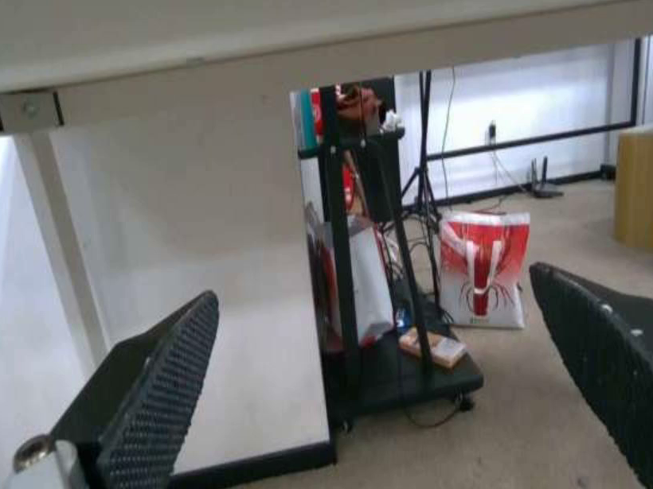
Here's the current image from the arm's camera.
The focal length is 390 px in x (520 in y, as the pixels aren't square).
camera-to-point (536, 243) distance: 6.8 ft
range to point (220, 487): 3.1 ft
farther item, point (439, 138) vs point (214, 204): Point (439, 138)
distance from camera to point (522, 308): 4.9 ft
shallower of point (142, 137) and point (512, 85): Point (142, 137)
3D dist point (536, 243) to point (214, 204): 6.1 ft
